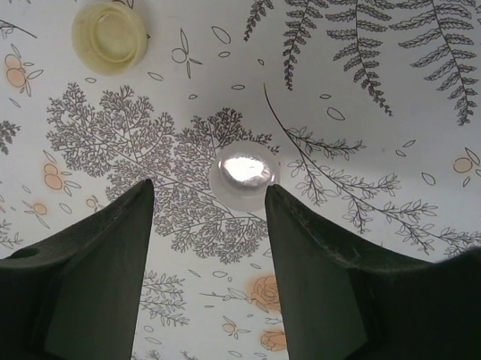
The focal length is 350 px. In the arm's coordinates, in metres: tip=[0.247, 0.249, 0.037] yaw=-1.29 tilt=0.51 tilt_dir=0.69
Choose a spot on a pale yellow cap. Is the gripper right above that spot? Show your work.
Pale yellow cap: pixel (110, 37)
Spot straight below the gripper: (221, 163)
Offset right in the picture ≈ -0.050 m
Offset up in the picture ≈ 0.058 m
Picture right, in the arm's axes = (cos(yaw), sin(yaw)) = (cos(-1.29), sin(-1.29)) = (0.277, -0.961)
Picture up, in the arm's axes = (-sin(yaw), cos(yaw)) = (0.961, 0.277)
Move = offset right × picture right + offset up × picture up = -0.050 × (0.277, -0.961) + 0.058 × (0.961, 0.277) = (0.042, 0.064) m
Target = tip + move = (0.247, 0.249) + (0.042, 0.064) = (0.289, 0.313) m
Distance to move = √(0.042² + 0.064²) = 0.077 m
Lined up (within 0.02 m)? 0.077 ≥ 0.02, so no
